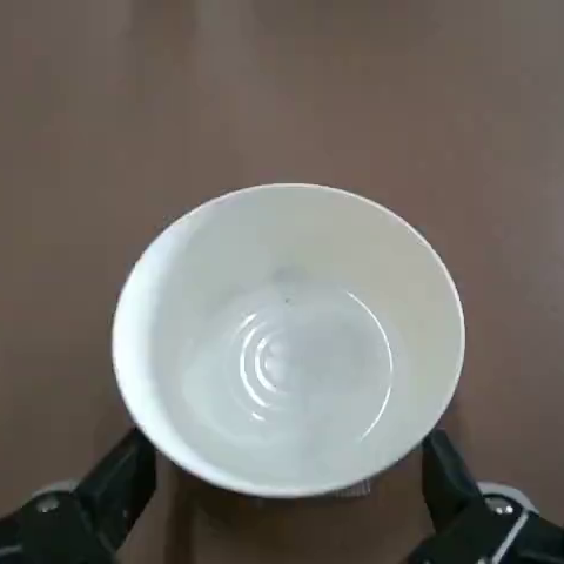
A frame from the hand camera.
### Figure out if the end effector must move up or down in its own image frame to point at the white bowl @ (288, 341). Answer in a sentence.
In the wrist camera frame, the gripper points at the white bowl @ (288, 341) by going up.

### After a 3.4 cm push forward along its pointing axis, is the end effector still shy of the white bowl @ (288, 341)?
No

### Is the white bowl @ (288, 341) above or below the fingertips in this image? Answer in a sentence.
The white bowl @ (288, 341) appears above the fingertips in the image.

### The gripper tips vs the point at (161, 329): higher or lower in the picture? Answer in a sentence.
In the picture, the gripper tips appear lower than the point at (161, 329).

